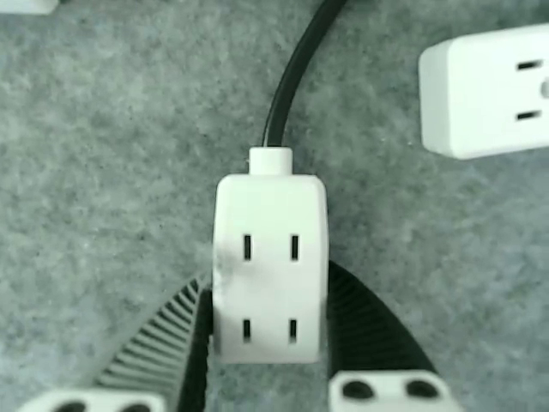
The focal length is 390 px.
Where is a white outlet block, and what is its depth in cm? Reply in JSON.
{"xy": [270, 233], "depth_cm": 9.6}
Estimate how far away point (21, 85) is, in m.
0.105
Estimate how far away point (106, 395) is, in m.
0.072
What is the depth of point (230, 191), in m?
0.096
